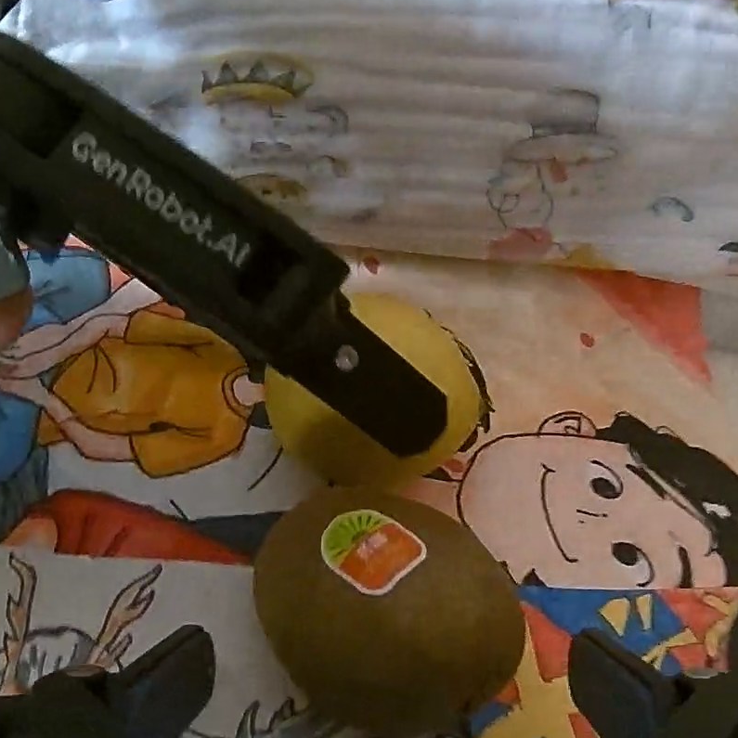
width (the brown kiwi at [385, 609]): 0.050 m
the cartoon-print cloth at [674, 56] → the brown kiwi at [385, 609] length: 0.192 m
